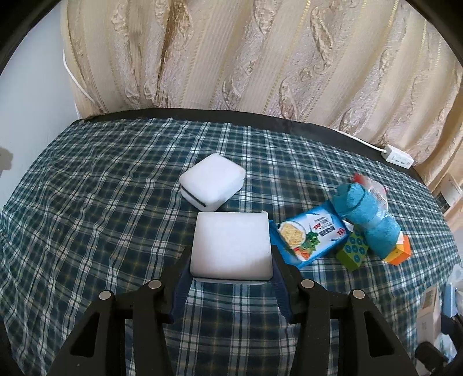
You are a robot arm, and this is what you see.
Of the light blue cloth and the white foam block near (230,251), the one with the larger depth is the light blue cloth.
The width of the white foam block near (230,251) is 4.9 cm.
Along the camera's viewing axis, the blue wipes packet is 15.2 cm out.
